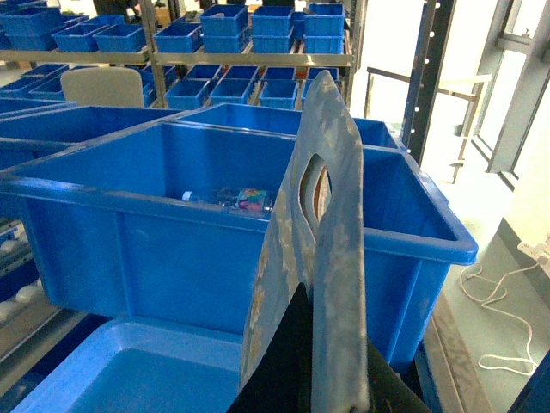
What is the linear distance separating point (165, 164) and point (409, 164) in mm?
442

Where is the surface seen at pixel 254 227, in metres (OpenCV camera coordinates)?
(-0.023, 0.013, 0.306)

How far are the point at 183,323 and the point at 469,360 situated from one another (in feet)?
1.043

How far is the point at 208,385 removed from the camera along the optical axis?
1.133 ft

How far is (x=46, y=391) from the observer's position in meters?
0.304

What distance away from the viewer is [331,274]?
7.3 centimetres

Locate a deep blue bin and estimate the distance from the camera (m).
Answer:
(173, 232), 0.329 m

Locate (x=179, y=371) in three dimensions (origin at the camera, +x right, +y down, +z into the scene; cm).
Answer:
(-10.6, 16.5, 35.8)

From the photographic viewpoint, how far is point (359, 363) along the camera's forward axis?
63mm

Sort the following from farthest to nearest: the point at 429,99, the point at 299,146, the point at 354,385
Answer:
the point at 429,99 > the point at 299,146 > the point at 354,385

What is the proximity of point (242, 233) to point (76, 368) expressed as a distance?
8.41 inches

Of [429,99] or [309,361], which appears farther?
[429,99]

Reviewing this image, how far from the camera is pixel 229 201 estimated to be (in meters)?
0.619

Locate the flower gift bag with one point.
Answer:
[331, 250]

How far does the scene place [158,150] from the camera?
0.639 meters

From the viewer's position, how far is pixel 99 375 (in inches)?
13.87

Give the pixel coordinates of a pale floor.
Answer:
(491, 318)

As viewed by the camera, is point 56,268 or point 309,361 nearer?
point 309,361

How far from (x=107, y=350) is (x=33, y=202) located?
0.172 m

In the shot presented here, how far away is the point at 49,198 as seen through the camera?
331mm
